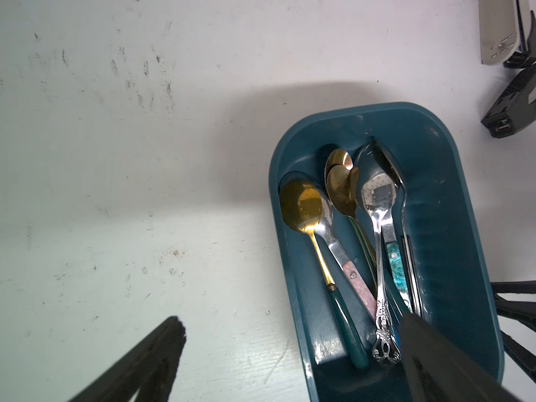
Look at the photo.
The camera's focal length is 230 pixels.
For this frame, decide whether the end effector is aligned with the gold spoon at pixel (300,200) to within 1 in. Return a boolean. True
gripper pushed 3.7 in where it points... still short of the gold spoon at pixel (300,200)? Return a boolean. True
